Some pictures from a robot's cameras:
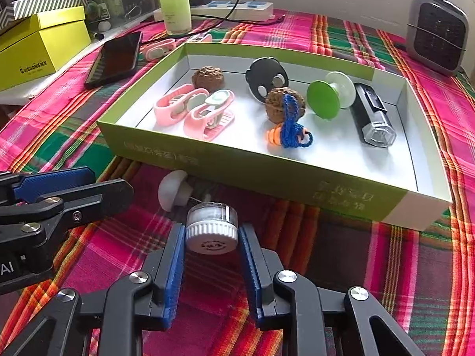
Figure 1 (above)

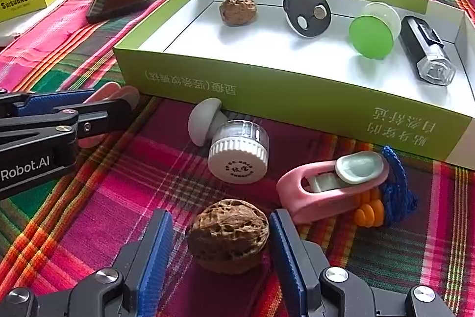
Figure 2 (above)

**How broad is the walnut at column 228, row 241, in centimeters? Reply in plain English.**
The walnut at column 228, row 241 measures 2.8 centimeters across.

